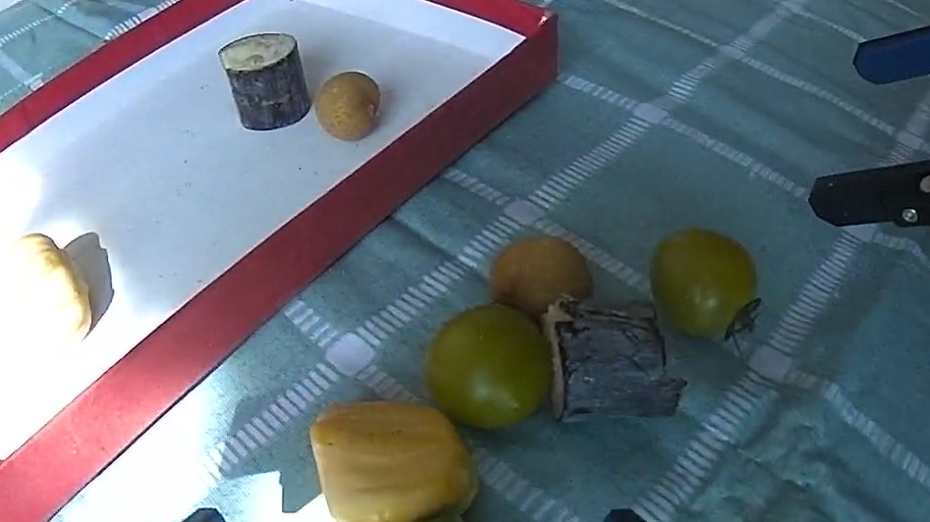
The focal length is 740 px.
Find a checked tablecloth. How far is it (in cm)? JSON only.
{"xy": [782, 113], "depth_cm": 30.3}
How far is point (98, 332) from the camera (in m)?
0.248
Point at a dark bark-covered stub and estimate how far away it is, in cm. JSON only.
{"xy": [610, 363], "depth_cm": 19.1}
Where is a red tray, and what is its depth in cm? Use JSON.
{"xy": [440, 162], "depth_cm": 28.1}
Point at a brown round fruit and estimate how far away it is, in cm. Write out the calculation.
Position in the image: (538, 275)
Opposite edges: (490, 294), (583, 255)
Apparent span = √((583 - 490)² + (294 - 255)²) = 101 px
Real span ≈ 3.2 cm
Depth = focal length × real span / apparent span = 740 × 3.2 / 101 = 23.4 cm
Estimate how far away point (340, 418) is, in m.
0.192
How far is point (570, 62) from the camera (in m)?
0.339
